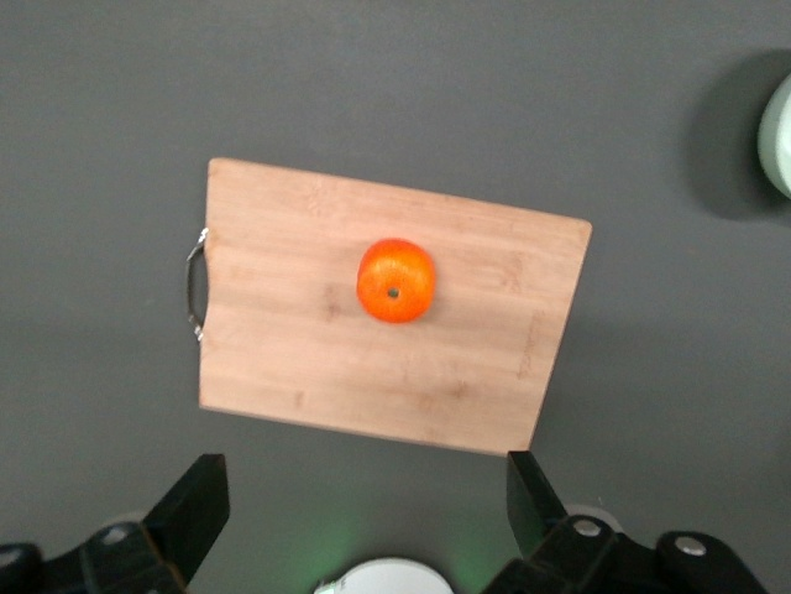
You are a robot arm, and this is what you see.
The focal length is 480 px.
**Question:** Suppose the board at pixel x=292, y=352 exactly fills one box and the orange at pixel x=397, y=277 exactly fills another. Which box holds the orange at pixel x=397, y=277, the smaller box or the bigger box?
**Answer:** the smaller box

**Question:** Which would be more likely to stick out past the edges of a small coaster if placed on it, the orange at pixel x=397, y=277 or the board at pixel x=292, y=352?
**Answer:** the board

